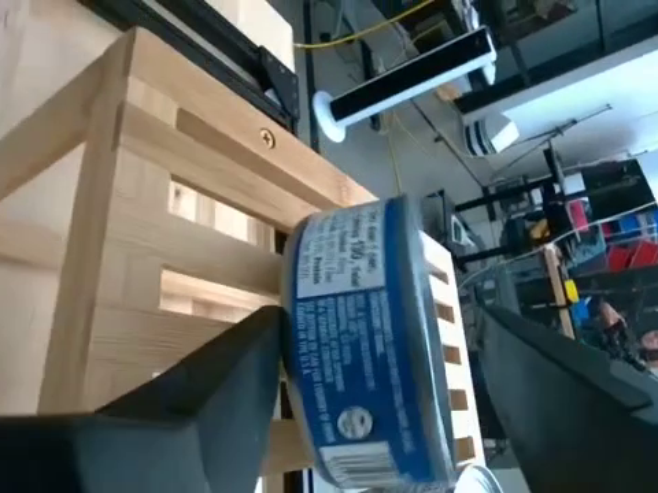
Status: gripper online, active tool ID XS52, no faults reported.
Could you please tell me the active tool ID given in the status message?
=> The active tool ID is XS52.
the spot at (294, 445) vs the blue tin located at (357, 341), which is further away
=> the spot at (294, 445)
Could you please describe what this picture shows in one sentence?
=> A gripper with dark fingers is around a blue-labelled tin beside a slatted wooden crate, with a cluttered workshop-like room in the background.
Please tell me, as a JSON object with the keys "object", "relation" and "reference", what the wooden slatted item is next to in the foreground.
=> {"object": "wooden slatted crate", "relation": "next to", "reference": "blue-labelled tin"}
